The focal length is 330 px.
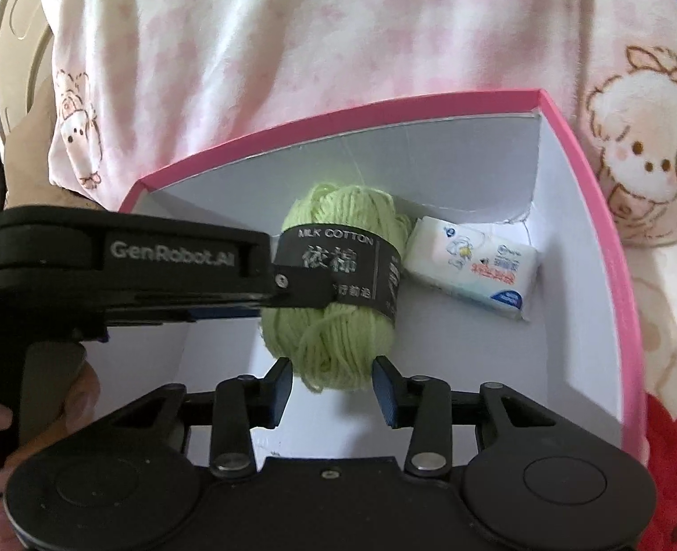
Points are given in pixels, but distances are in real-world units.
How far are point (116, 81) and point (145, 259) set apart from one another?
0.803 ft

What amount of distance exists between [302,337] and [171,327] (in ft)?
0.503

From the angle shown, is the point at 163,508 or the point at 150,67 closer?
the point at 163,508

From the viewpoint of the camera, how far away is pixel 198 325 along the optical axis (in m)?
0.259

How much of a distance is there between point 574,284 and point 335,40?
0.591 feet

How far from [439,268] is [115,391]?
23.3cm

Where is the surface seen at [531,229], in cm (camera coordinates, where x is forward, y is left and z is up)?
(18.6, -12.4, 3.1)

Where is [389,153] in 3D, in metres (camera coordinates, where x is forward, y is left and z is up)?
(0.171, -0.028, 0.067)

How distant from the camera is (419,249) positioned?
0.197m

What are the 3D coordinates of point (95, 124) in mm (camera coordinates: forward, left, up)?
(220, 222, 143)

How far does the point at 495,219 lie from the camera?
0.198 m

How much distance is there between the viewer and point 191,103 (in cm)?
20.9

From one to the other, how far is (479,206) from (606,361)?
13.4 cm

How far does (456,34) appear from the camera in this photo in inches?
5.17

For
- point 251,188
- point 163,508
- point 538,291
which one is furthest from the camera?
point 251,188

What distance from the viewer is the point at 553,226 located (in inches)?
5.76

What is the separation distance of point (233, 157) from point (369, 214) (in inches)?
3.63

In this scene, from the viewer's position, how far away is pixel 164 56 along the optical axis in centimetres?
18.1

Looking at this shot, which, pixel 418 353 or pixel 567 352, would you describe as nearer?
pixel 567 352

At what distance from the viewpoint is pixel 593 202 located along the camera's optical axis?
0.301 ft

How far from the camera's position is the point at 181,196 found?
22.6 centimetres

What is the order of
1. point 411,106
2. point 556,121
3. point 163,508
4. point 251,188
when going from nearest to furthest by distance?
point 163,508 < point 556,121 < point 411,106 < point 251,188
